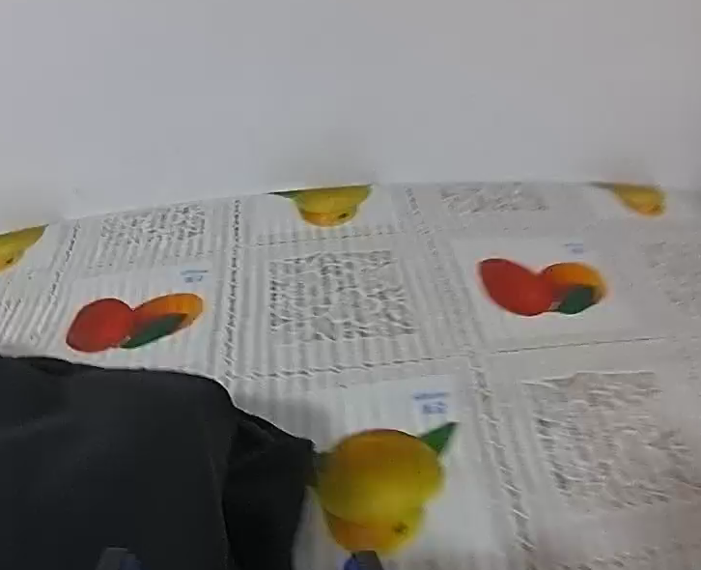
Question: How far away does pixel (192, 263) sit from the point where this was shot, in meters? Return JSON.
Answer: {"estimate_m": 0.384}

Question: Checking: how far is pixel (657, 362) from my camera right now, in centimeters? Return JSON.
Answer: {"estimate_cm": 30.4}

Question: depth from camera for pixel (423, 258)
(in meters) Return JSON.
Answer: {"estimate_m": 0.379}

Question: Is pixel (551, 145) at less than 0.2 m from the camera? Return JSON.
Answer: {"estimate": false}

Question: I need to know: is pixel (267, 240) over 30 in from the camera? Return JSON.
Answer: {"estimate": false}

